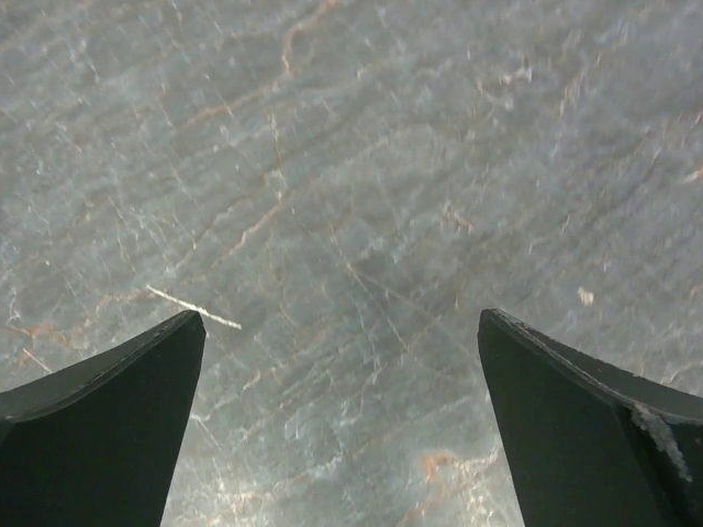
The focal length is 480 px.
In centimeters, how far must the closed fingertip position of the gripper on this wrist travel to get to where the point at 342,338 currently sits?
12.9

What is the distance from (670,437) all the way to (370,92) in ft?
0.958

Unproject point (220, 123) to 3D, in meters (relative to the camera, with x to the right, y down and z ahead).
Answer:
(-0.090, -0.096, 0.325)

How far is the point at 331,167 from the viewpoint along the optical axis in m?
0.307

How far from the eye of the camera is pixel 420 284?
0.279 m

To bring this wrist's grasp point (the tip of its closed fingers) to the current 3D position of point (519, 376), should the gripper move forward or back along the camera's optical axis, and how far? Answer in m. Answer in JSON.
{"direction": "back", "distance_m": 0.031}

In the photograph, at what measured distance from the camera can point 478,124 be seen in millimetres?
304

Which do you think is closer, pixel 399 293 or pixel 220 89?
pixel 399 293

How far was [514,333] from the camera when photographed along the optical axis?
0.399 feet

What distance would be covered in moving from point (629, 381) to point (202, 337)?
117 mm

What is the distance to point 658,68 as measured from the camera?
301 mm

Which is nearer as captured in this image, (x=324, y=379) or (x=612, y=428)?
(x=612, y=428)

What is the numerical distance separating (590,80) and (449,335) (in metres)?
0.189

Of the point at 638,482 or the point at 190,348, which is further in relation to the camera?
the point at 190,348

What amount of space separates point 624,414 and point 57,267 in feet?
1.099

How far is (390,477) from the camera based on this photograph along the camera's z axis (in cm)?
25.3

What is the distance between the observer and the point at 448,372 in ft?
0.866

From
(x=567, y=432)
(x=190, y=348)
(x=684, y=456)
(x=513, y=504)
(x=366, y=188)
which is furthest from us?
(x=366, y=188)

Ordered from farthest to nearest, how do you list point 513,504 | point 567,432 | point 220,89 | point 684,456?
1. point 220,89
2. point 513,504
3. point 567,432
4. point 684,456

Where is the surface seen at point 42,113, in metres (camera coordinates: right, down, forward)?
(-0.229, -0.111, 0.346)

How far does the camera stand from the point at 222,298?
29.0 cm

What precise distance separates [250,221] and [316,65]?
12.1 cm

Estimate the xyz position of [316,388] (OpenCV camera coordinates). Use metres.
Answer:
(-0.020, 0.071, 0.270)

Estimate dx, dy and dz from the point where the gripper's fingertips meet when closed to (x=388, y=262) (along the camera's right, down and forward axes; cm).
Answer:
(2.5, -1.8, 13.5)

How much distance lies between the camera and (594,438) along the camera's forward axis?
3.25 inches

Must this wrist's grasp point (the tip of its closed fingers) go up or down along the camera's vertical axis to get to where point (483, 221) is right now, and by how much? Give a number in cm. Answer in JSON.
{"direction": "up", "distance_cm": 4.3}

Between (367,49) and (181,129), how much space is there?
0.460 ft
